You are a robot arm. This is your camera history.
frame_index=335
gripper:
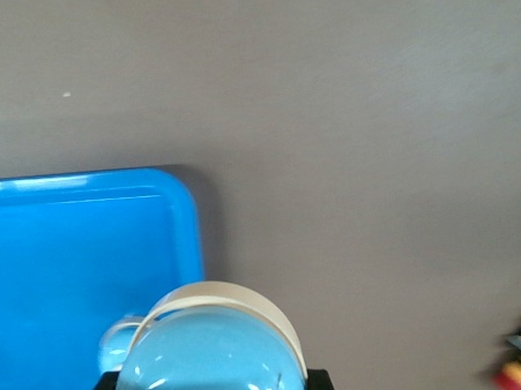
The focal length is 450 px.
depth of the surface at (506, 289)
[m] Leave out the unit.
0.36
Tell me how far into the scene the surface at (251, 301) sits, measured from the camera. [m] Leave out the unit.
0.15
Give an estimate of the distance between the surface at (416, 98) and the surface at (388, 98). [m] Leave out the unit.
0.02
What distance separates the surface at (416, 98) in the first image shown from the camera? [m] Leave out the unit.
0.34
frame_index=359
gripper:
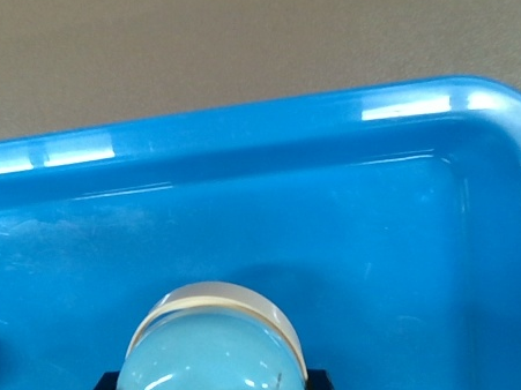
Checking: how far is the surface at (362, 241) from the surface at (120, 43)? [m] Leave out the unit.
0.13
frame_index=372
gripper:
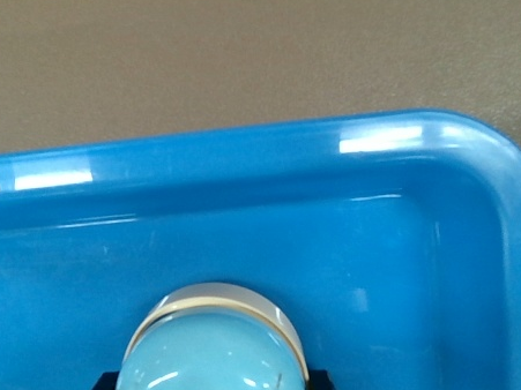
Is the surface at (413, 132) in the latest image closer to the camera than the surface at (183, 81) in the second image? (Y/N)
Y
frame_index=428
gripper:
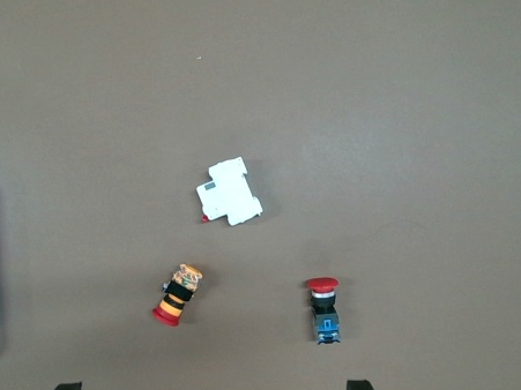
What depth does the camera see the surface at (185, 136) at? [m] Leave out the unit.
0.59
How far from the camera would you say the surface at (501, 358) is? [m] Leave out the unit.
0.58
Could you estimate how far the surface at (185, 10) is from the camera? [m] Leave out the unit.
0.59
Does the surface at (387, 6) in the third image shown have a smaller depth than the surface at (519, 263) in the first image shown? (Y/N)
Y
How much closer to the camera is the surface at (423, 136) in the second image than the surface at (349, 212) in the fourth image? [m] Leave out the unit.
0.43
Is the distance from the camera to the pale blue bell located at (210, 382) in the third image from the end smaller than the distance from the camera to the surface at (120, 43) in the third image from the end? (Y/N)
Y
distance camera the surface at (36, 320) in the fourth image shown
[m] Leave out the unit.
0.58
